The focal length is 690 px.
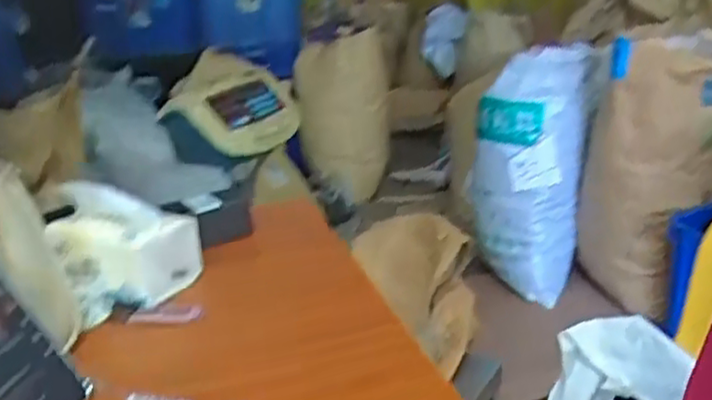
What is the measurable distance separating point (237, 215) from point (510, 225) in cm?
100.4

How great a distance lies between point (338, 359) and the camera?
0.579m

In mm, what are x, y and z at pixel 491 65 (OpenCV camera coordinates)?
(461, -458, 2366)

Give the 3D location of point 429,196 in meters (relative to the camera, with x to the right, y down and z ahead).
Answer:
(0.243, -0.011, 2.288)

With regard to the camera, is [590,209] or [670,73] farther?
[590,209]

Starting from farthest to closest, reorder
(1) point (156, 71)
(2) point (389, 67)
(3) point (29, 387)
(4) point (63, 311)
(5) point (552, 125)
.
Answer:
(2) point (389, 67) > (1) point (156, 71) > (5) point (552, 125) > (4) point (63, 311) > (3) point (29, 387)

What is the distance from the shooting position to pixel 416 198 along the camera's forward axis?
7.463 feet

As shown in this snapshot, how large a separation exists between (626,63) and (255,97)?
759mm

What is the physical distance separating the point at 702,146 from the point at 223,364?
4.039 ft

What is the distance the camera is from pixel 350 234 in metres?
2.216

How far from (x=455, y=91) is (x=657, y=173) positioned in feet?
2.769

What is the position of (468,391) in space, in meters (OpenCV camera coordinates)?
(0.207, 0.353, 1.279)

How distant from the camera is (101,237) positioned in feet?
2.225

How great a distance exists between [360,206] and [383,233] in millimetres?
925

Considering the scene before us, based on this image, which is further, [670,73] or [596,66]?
[596,66]

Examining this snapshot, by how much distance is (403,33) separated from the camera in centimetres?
279.4

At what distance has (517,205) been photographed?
5.451ft

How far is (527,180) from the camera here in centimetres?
164.0

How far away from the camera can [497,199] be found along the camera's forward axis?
1.655 meters

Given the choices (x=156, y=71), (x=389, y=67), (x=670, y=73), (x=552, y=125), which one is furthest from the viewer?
(x=389, y=67)

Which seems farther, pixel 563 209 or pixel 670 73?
pixel 563 209

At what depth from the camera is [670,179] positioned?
4.811 feet

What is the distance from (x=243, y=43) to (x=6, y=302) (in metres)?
1.668
